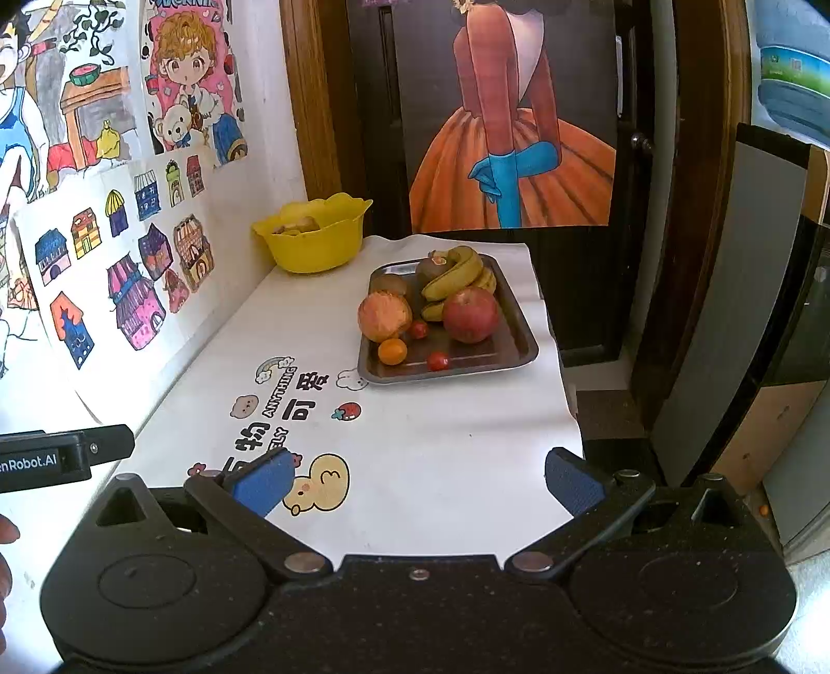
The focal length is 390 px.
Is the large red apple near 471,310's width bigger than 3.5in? no
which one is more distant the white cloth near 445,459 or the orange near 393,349 orange
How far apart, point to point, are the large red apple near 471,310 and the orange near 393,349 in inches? 3.9
